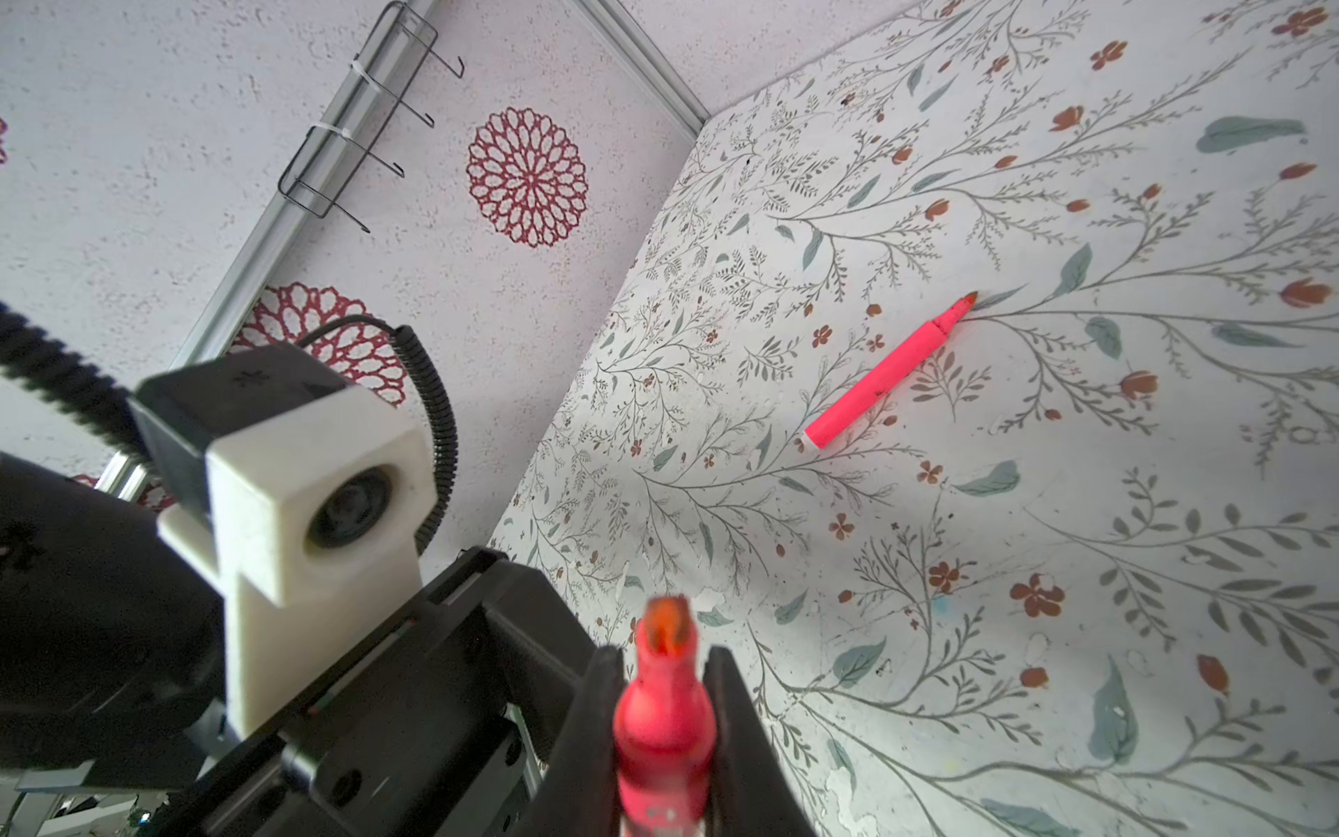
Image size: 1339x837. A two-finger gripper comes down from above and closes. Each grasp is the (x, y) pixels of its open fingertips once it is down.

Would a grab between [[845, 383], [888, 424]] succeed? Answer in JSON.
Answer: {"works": true}

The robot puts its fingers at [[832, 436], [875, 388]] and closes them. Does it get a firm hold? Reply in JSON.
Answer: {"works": false, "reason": "too_narrow"}

